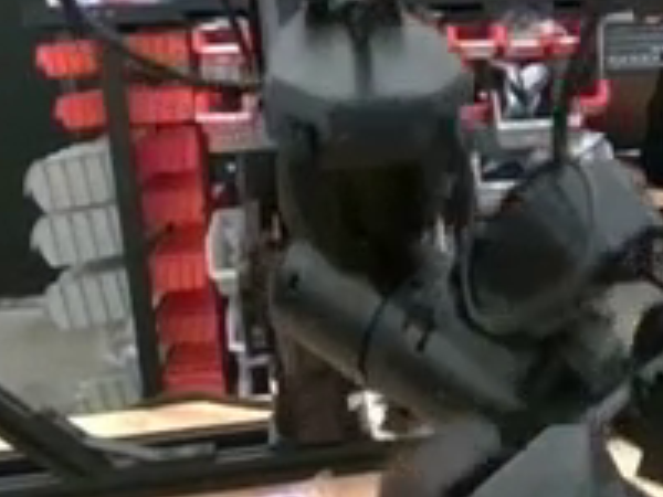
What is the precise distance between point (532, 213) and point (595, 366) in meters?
0.06

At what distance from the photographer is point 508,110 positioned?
7.439 ft

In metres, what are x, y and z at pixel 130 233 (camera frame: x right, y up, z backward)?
(-0.446, 0.032, -2.681)

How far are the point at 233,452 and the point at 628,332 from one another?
386mm

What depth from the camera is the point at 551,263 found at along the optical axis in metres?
0.33

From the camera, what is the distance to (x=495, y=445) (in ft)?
0.99

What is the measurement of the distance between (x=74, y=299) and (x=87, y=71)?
581 mm

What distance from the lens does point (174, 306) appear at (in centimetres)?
279.1

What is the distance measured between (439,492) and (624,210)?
110 millimetres

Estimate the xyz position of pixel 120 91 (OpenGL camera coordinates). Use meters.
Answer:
(-0.460, 0.359, -2.648)

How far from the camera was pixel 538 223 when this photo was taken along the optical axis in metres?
0.33

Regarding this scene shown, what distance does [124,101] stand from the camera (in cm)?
264.5

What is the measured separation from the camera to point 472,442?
29.9cm

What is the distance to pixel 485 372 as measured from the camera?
343 mm

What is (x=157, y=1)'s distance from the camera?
8.732ft

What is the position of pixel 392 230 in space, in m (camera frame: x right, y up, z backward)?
(0.021, 0.006, -0.360)

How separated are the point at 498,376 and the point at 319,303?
0.07m

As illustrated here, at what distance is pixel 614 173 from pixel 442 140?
5.7 cm
